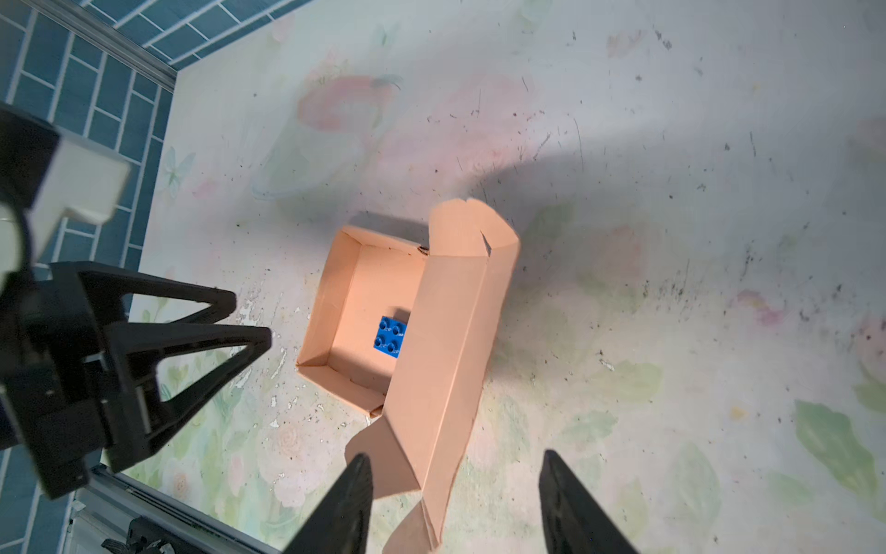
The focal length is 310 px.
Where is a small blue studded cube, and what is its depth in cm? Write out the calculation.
Position in the image: (390, 336)
Opposite edges: (384, 353), (395, 320)
Size in the image = √((395 − 384)² + (353 − 320)²) = 35 px
Real size ≈ 3.3 cm
Depth = focal length × real size ÷ size in the image = 310 × 3.3 ÷ 35 = 29.2 cm
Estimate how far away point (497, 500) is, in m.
0.266
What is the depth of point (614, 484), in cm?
23.4
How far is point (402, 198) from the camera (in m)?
0.356
